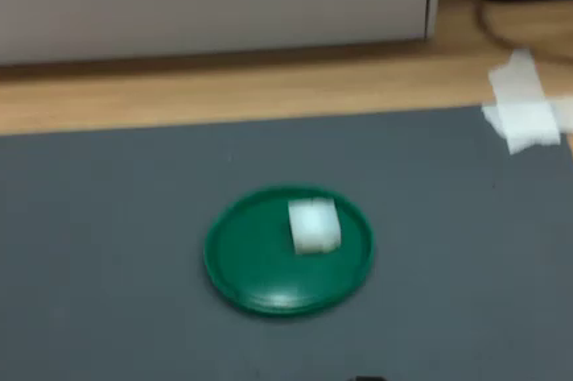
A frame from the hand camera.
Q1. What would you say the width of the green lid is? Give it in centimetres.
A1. 8.7cm

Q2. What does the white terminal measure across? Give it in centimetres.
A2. 2.6cm

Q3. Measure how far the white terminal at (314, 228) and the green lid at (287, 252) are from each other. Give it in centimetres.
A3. 2.0cm

